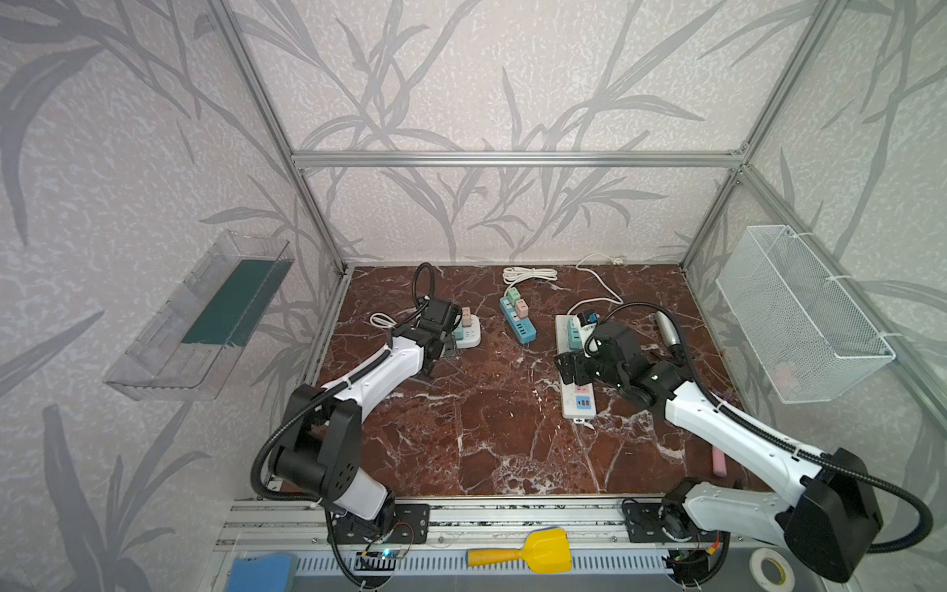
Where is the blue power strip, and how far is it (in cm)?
(522, 329), 104.8 cm
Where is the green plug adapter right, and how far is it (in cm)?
(514, 295), 107.0 cm
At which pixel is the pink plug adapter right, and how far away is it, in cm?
(522, 308), 103.8 cm
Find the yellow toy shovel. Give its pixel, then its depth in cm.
(546, 550), 71.6 cm
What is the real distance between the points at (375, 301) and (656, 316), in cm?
87.0
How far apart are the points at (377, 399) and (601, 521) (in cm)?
56.7
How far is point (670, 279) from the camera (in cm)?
121.3
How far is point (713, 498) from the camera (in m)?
0.602
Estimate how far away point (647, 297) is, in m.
1.174
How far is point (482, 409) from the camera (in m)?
0.926
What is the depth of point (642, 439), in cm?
87.3
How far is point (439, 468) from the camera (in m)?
0.832
